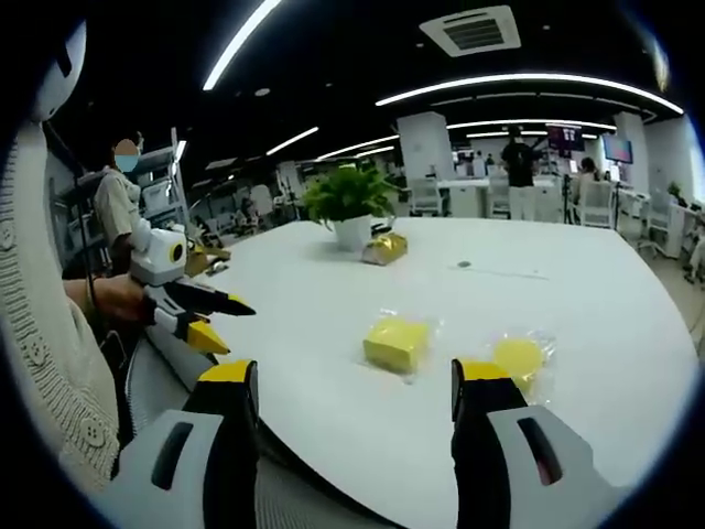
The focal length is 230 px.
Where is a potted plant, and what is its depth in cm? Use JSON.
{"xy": [348, 197], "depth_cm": 78.4}
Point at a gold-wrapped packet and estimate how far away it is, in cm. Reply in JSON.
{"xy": [386, 248], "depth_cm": 71.6}
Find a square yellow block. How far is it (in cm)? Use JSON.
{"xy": [394, 344], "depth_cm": 32.2}
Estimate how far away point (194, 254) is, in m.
1.046
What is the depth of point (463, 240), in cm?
79.5
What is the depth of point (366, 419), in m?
0.247
